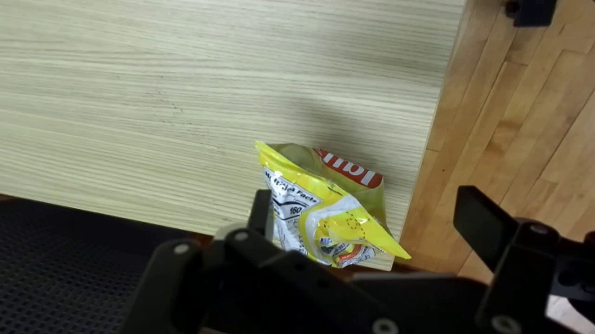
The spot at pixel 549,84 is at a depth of 87 cm.
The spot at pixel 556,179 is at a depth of 99 cm.
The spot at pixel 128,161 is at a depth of 35 cm.
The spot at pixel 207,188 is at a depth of 34 cm.
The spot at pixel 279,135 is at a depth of 29 cm.
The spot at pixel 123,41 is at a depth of 28 cm.
